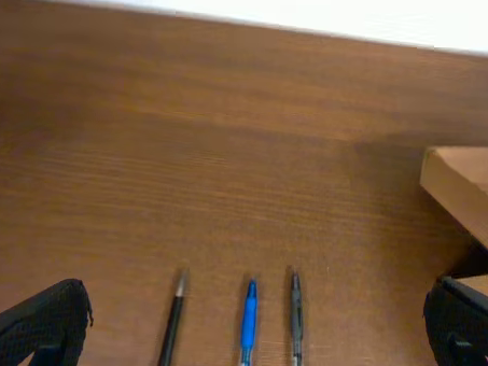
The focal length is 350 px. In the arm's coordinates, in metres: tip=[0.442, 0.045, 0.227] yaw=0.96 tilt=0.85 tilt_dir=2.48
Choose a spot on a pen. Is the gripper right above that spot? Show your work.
Pen: pixel (251, 300)
Where the gripper would land: (244, 310)
Gap right in the picture ≈ 0.006 m
Gap up in the picture ≈ 0.008 m
Picture right, in the arm's axes = (cos(yaw), sin(yaw)) = (cos(0.96), sin(0.96)) = (0.574, 0.819)
Picture up, in the arm's axes = (-sin(yaw), cos(yaw)) = (-0.819, 0.574)
Move = gap right × picture right + gap up × picture up = 0.006 × (0.574, 0.819) + 0.008 × (-0.819, 0.574) = (-0.003, 0.010) m
Goal = tip + move = (0.442, 0.045) + (-0.003, 0.010) = (0.439, 0.055) m
Length of the move = √((-0.003)² + 0.010²) = 0.010 m
Lined up (within 0.02 m)? 0.010 < 0.02, so yes
